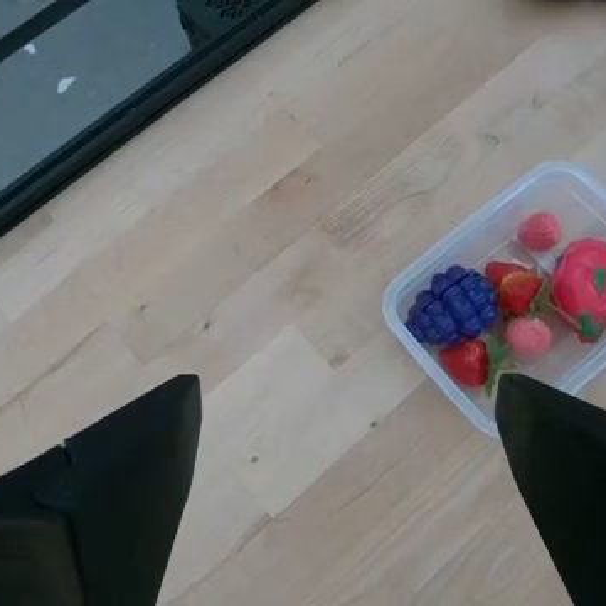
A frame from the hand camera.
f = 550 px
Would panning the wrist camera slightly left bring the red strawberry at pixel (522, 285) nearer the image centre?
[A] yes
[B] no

[B] no

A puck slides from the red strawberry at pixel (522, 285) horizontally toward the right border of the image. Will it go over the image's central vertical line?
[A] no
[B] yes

[A] no

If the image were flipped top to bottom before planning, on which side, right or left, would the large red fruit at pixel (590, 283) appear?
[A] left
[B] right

[B] right

